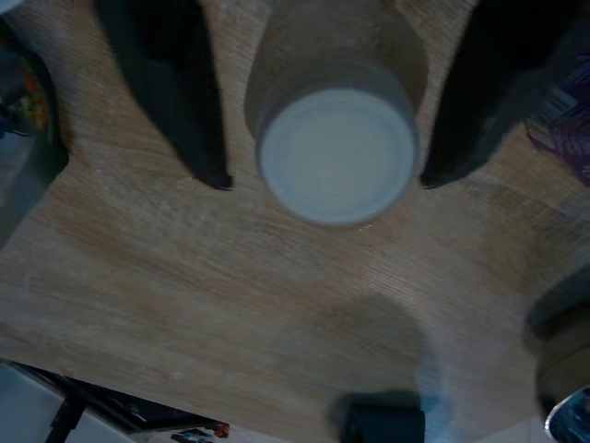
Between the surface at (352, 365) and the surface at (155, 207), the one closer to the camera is the surface at (155, 207).
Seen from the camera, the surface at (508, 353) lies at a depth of 33.2 cm.
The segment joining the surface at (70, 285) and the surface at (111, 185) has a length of 12.4 cm.
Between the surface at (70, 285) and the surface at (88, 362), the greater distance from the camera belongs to the surface at (88, 362).
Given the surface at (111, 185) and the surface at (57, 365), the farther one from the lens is the surface at (57, 365).
